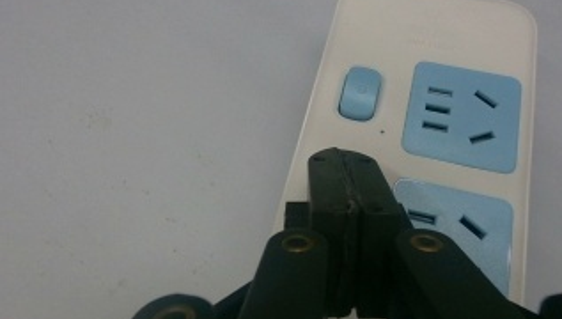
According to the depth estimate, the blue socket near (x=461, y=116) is 11.6 cm from the camera.
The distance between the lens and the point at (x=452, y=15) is 13.0 cm.
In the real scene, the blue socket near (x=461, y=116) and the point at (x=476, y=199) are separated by 2.7 cm, point to point.
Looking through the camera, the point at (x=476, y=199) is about 10.6 cm away.
